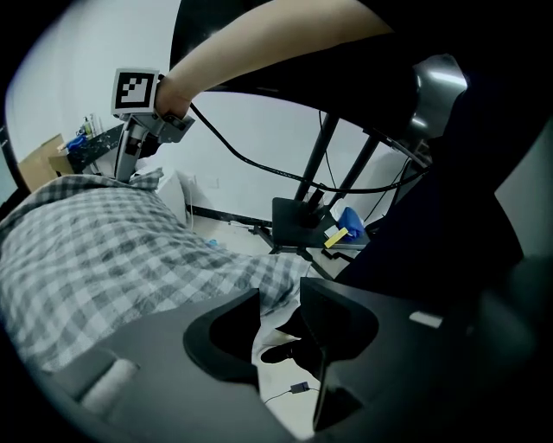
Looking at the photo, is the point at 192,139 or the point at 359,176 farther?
the point at 359,176

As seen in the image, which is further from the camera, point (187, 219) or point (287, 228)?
point (187, 219)

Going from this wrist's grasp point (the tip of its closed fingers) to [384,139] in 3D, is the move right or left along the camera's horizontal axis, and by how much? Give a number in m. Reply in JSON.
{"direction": "right", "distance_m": 0.303}

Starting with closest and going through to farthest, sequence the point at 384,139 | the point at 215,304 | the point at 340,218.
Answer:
1. the point at 215,304
2. the point at 384,139
3. the point at 340,218

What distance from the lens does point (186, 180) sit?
87.4cm

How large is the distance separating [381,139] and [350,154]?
462 mm

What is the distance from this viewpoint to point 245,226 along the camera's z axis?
1.160m

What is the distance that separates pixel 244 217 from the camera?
113.6 centimetres

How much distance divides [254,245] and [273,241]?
2.280 feet

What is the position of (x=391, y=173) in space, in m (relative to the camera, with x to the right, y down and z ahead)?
(0.818, -0.316, 0.741)

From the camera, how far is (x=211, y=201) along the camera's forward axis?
1.030 m

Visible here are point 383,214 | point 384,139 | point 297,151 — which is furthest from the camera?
point 383,214

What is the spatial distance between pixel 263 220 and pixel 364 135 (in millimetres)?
969

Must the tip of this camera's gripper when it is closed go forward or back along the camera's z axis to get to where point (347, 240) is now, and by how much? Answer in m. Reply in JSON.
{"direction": "forward", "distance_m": 0.401}

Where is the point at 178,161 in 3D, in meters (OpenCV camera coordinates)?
(-0.719, -0.401, 0.759)

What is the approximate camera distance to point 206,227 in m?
1.094

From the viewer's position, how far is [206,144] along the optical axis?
68.9 cm

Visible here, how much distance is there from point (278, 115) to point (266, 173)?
0.361 m

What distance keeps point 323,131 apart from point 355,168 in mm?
231

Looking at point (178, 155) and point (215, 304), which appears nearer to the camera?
point (215, 304)

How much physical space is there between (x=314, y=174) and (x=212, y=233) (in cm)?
97.8

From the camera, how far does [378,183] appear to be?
0.817 m

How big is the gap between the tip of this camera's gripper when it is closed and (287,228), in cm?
37.0

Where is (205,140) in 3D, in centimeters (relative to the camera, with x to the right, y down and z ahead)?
(-44.8, -46.9, 66.9)

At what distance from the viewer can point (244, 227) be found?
1.165 meters

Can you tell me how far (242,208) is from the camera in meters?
1.068

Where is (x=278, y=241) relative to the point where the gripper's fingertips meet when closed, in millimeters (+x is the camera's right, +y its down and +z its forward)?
(-8, 31, 332)
